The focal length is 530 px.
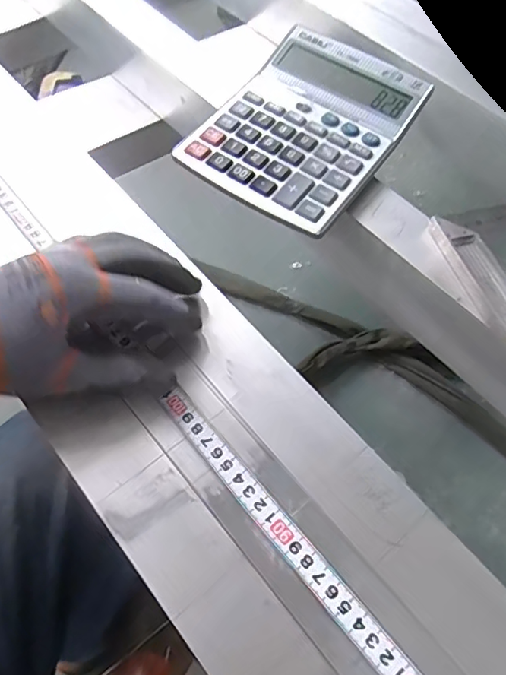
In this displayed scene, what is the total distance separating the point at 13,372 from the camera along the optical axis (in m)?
0.293

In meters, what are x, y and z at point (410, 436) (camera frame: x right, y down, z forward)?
(0.314, 0.197, 1.050)

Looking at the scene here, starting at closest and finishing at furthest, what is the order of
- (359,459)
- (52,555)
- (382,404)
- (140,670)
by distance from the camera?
1. (359,459)
2. (52,555)
3. (140,670)
4. (382,404)

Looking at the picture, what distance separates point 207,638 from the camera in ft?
0.897

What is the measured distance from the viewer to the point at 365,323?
1.283 metres

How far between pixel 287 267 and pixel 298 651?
3.345ft

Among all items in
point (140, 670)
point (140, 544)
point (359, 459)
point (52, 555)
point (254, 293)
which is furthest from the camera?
point (254, 293)

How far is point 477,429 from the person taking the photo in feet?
3.385

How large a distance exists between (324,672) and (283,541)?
0.213 ft

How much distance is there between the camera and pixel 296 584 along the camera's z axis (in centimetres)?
28.8

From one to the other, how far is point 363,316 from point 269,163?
897mm

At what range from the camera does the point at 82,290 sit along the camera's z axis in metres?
0.294

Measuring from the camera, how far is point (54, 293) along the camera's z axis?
0.944 feet

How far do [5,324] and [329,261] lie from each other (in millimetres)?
1046

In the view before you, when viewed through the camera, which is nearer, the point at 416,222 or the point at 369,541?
the point at 369,541

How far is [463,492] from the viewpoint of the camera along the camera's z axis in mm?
966

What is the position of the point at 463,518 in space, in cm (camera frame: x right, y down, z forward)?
(37.3, 32.0, 93.6)

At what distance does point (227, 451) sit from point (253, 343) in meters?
0.079

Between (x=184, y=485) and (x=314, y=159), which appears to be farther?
(x=314, y=159)

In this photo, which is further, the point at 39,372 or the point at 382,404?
the point at 382,404

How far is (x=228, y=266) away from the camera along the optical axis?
1.226 metres

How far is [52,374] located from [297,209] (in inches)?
8.74

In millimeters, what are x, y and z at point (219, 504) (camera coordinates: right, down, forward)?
(-19, 97, 307)
